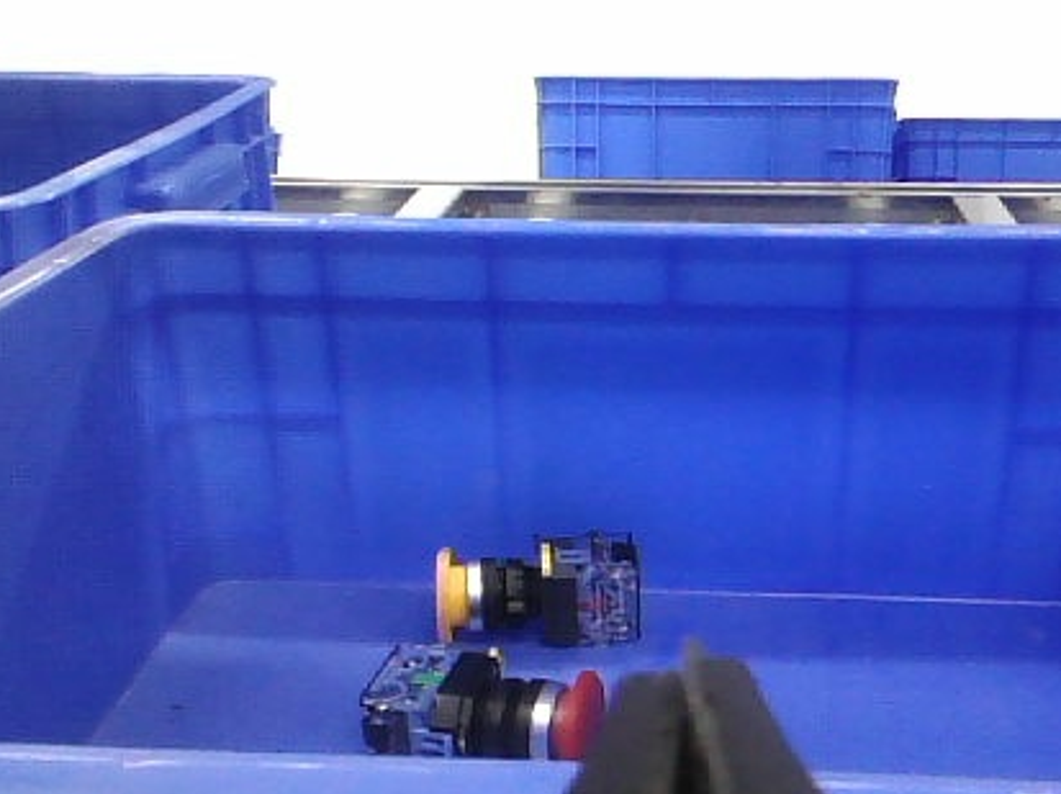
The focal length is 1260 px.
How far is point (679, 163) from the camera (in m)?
1.530
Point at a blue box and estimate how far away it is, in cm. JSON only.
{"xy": [607, 124], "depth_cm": 153.0}
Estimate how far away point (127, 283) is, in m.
0.473
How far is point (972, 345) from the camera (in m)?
0.485
